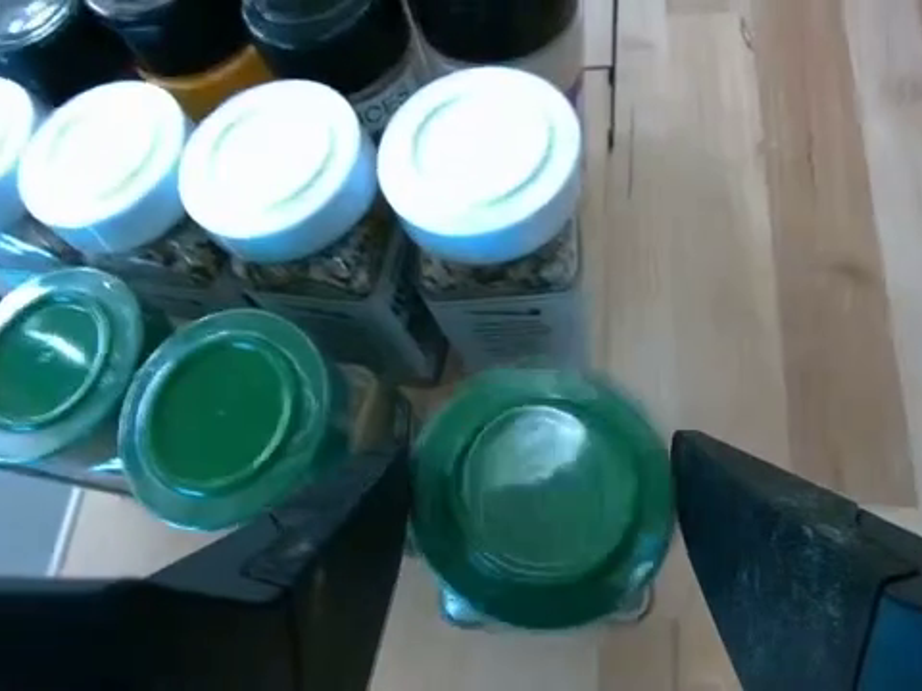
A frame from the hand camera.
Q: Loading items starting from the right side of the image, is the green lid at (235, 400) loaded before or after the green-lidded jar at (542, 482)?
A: after
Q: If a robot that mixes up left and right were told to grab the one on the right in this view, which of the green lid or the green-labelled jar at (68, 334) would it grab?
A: the green-labelled jar
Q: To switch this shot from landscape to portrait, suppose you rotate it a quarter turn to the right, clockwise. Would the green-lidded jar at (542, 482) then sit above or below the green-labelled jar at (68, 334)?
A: below
